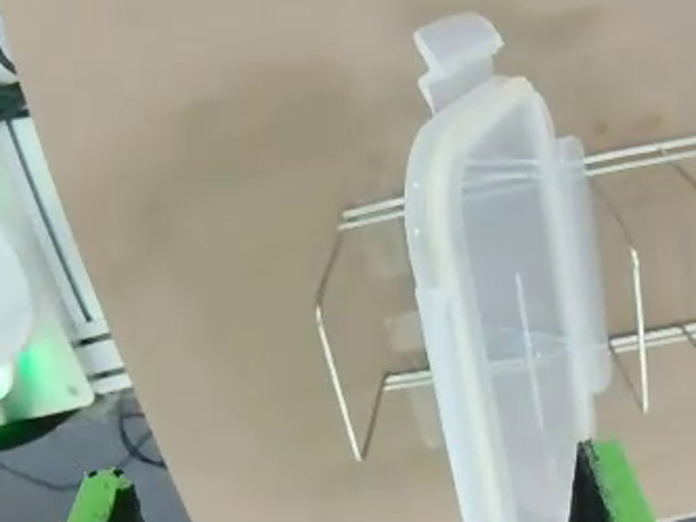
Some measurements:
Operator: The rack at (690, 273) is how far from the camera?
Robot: 33.9 cm
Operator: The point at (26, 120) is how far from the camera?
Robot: 52.2 cm
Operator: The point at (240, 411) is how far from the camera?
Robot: 40.6 cm
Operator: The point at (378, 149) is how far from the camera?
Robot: 34.9 cm
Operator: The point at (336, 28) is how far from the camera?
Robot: 33.4 cm
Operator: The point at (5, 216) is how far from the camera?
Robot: 55.1 cm
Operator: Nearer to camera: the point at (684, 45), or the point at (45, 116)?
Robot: the point at (684, 45)
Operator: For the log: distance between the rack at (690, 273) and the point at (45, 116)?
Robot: 33.2 cm
